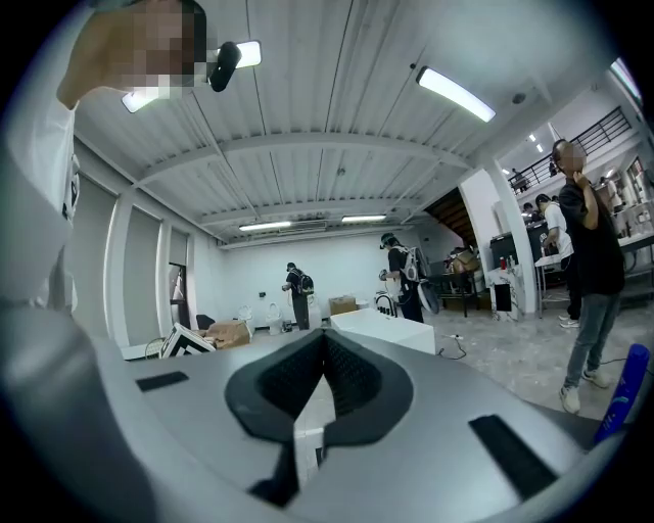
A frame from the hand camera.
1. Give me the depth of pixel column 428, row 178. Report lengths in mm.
2757
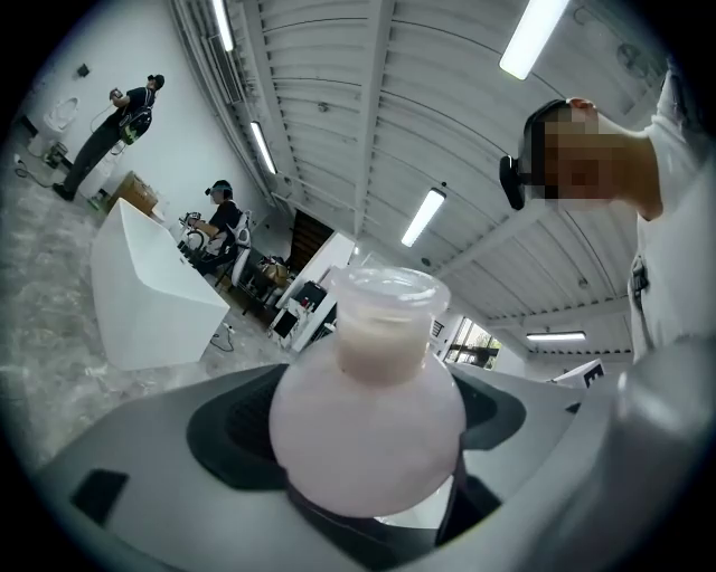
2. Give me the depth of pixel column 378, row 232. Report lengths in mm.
3504
